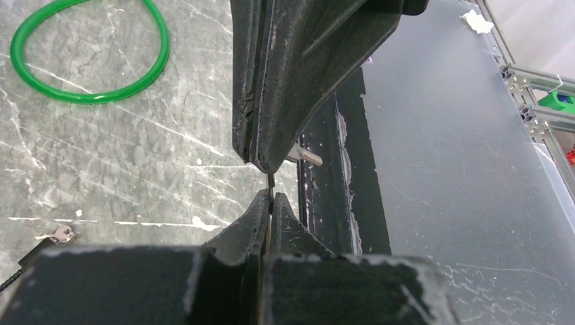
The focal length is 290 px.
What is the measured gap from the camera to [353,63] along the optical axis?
0.107m

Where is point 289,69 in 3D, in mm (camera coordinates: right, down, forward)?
(1, -26, 80)

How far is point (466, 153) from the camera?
524mm

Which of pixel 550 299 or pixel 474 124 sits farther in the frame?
pixel 474 124

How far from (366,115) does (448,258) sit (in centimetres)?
25.2

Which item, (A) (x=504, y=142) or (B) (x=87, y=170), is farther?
(A) (x=504, y=142)

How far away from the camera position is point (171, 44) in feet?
1.493

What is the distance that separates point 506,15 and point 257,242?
1.082 m

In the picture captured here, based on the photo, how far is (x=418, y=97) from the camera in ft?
1.818

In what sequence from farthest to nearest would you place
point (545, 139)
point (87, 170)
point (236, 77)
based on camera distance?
point (545, 139)
point (87, 170)
point (236, 77)

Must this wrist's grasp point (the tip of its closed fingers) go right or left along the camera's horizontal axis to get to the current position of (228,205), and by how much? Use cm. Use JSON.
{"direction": "left", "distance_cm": 6.7}

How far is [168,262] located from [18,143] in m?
0.421

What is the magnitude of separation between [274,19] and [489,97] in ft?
2.333

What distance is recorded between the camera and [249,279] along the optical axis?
0.176 feet

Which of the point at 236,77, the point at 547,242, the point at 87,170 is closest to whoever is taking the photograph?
the point at 236,77

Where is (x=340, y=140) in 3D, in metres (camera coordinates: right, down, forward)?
(0.083, -0.037, 0.456)

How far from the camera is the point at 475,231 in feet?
1.483

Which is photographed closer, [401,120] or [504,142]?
[401,120]

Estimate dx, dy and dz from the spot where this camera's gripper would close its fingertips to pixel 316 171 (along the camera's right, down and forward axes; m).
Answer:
(0.049, -0.007, 0.273)

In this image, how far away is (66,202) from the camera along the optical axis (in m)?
0.320

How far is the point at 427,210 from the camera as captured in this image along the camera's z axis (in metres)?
0.443

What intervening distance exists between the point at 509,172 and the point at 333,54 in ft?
1.924

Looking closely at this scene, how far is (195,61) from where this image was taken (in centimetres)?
45.3

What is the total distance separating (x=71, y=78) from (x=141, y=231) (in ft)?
0.764

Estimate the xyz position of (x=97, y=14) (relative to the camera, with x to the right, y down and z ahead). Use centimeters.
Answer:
(-28.9, -22.8, 44.1)

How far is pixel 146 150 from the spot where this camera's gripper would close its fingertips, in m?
0.282

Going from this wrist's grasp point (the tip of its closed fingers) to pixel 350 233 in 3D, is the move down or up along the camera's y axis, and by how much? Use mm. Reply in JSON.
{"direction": "down", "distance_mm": 76}
